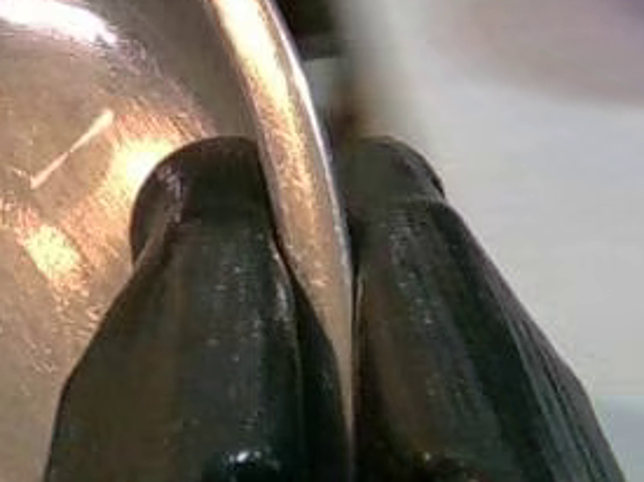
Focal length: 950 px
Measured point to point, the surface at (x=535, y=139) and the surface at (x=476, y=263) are 18.9 cm apart.
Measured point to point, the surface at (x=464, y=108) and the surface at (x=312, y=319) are 21.3 cm apart.
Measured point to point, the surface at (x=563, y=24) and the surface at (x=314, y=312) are 25.1 cm apart.
